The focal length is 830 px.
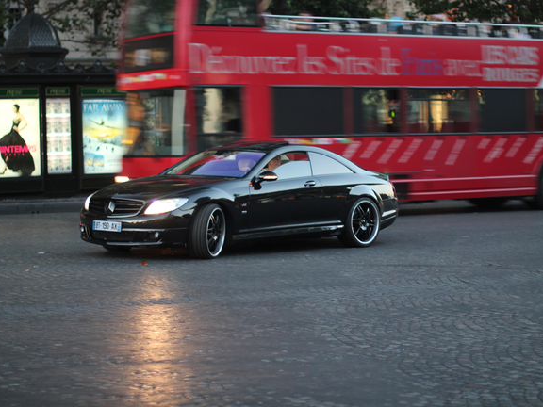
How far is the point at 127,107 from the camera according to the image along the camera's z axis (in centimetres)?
1449

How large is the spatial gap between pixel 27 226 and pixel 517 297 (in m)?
9.79

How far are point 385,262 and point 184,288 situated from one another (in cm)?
281

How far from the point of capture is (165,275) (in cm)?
852

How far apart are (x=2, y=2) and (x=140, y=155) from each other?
665 inches

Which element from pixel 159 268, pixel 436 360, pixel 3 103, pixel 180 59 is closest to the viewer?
pixel 436 360

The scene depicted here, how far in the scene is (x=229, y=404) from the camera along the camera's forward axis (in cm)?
423

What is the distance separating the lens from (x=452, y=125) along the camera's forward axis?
1644 centimetres

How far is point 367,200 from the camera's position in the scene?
11.1m

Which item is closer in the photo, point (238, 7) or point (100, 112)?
point (238, 7)

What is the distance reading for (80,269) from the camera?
8906 mm

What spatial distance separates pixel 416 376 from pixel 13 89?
60.3 feet

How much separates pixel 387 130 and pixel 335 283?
26.9ft

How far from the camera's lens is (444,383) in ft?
15.2

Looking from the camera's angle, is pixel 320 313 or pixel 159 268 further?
pixel 159 268

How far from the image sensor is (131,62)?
1438 centimetres

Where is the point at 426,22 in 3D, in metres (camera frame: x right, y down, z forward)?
(3.03, -3.55, 16.19)

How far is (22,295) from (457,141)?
11.0 m

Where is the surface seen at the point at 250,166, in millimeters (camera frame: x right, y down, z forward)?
(-262, -460, 10235)

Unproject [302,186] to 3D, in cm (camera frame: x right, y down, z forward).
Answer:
(39, -22, 1053)

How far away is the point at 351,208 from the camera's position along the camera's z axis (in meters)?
10.9

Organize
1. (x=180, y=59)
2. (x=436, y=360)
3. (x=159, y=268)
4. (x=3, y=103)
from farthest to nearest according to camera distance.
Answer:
(x=3, y=103) > (x=180, y=59) > (x=159, y=268) > (x=436, y=360)

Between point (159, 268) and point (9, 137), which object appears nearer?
point (159, 268)
